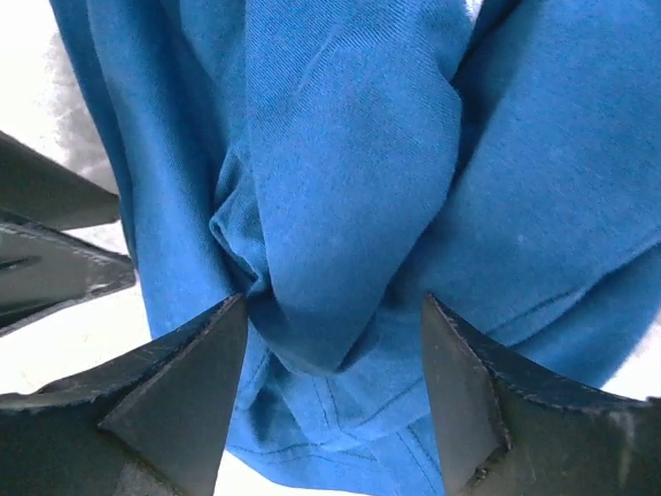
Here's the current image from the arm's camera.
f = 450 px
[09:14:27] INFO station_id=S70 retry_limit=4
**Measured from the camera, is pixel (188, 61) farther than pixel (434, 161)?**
Yep.

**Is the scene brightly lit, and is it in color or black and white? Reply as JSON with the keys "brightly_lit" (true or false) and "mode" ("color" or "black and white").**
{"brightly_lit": true, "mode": "color"}

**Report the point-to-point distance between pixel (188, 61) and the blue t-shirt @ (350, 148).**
8.4 centimetres.

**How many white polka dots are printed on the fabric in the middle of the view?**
There are no polka dots on the fabric; it is plain blue.

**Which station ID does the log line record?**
The log line records station ID S70.

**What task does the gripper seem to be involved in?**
It seems to be handling a crumpled piece of fabric, perhaps to pick it up or fold it.

